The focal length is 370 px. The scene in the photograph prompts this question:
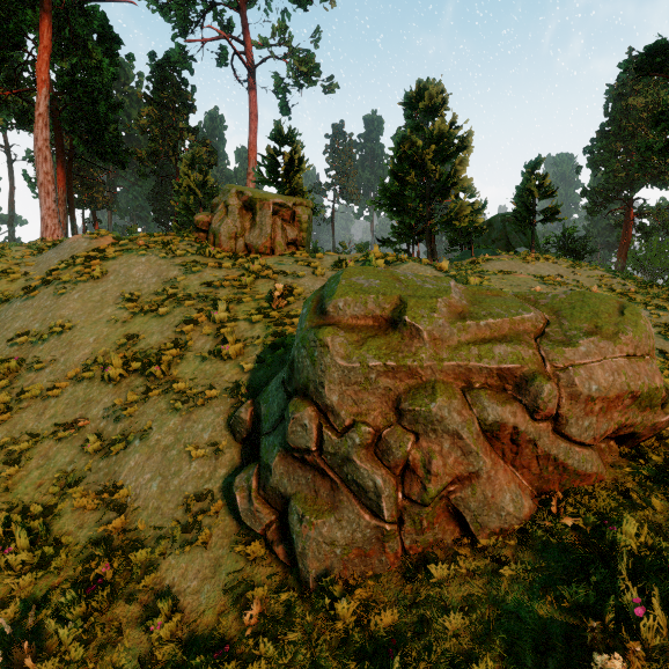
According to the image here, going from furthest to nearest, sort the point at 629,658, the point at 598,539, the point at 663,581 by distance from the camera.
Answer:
the point at 598,539
the point at 663,581
the point at 629,658

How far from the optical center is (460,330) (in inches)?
182

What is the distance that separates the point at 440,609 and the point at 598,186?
7080cm

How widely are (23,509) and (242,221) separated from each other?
10760 millimetres

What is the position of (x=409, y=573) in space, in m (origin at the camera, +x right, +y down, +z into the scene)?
(0.91, 2.89, 4.51)

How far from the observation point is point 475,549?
14.7ft

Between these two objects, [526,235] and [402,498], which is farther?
[526,235]

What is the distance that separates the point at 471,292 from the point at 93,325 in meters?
9.42

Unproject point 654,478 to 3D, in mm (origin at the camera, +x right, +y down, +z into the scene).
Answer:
(4220, 1894, 4850)

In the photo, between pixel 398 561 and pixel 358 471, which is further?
pixel 398 561

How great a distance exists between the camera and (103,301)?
1053cm

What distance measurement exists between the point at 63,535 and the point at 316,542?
174 inches

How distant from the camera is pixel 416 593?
4.32 metres

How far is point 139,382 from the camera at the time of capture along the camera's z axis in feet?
26.4

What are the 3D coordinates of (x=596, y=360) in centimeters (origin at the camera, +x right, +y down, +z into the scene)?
(324, 32, 453)

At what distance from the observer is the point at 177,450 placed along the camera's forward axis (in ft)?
21.8

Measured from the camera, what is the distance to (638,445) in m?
5.61

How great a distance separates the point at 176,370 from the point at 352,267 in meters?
4.81

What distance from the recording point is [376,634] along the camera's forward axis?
405 centimetres

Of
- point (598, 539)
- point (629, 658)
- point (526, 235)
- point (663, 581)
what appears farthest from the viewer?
point (526, 235)

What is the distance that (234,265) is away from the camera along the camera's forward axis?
1168cm

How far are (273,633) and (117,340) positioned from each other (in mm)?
7494
